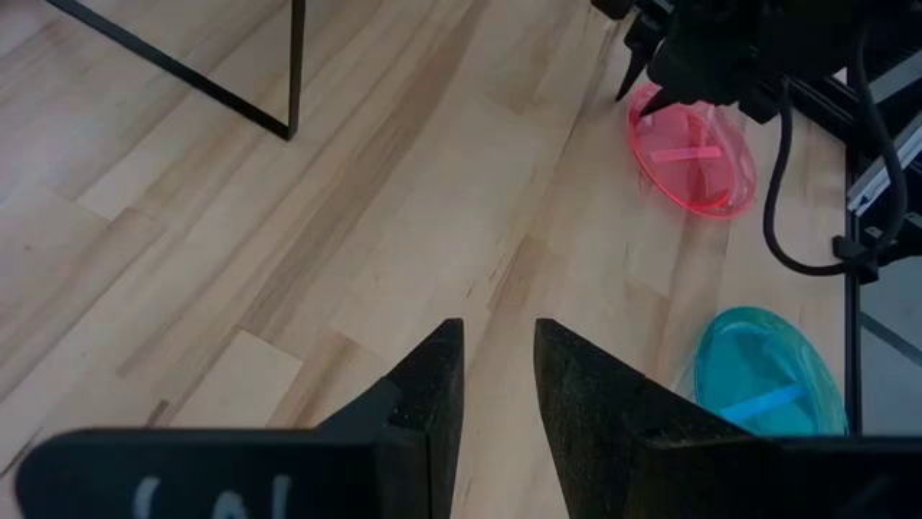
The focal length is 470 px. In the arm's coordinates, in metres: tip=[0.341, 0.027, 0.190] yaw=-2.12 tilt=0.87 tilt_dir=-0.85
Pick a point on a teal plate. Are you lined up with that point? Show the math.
Teal plate: pixel (767, 388)
Where the gripper would land if lowered straight down: (370, 440)
Gap right in the image: about 0.333 m
Gap up in the image: about 0.052 m
Image right, in the arm's axes = (cos(yaw), sin(yaw)) = (cos(-2.12), sin(-2.12)) = (-0.522, -0.853)
Image up, in the arm's axes = (-sin(yaw), cos(yaw)) = (0.853, -0.522)
Move = gap right * image right + gap up * image up = 0.333 * (-0.522, -0.853) + 0.052 * (0.853, -0.522) = (-0.129, -0.311) m
Goal = tip + move = (0.341, 0.027) + (-0.129, -0.311) = (0.212, -0.284) m
Length of the move = sqrt((-0.129)^2 + (-0.311)^2) = 0.337 m
Lined up (within 0.02 m)? 0.337 >= 0.02, so no
